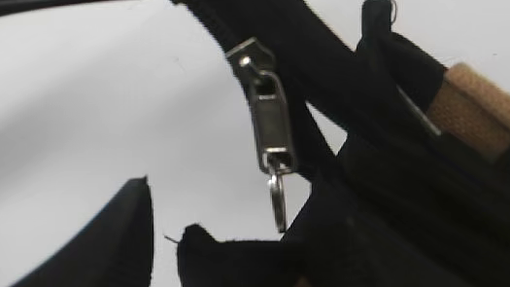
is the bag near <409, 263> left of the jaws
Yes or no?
No.
